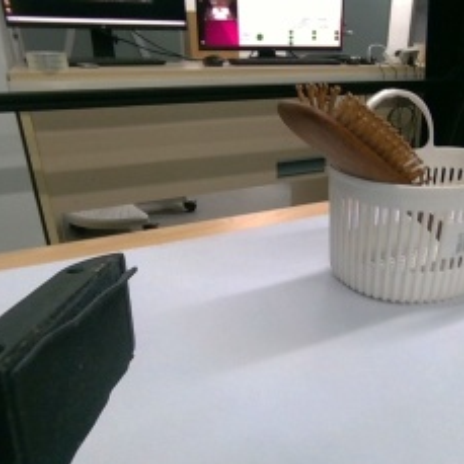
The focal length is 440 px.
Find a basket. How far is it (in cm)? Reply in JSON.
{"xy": [414, 234], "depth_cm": 32.8}
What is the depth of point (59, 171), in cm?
134.1
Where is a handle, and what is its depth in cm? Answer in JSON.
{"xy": [388, 94], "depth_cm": 38.2}
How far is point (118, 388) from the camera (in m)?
0.27
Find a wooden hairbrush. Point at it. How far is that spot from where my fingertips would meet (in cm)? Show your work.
Where the fingertips would meet: pixel (326, 272), depth ≈ 11.4 cm
Wooden hairbrush: pixel (331, 118), depth ≈ 29.5 cm
Ahead = object depth - fingertip depth = 29.5 - 11.4 = 18.1 cm
Right of the fingertips ≈ 1.9 cm
Down from the fingertips ≈ -9.1 cm
Total distance = sqrt(ahead^2 + right^2 + down^2) = sqrt(18.1^2 + 1.9^2 + (-9.1)^2) = 20.3 cm
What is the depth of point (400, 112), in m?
1.80
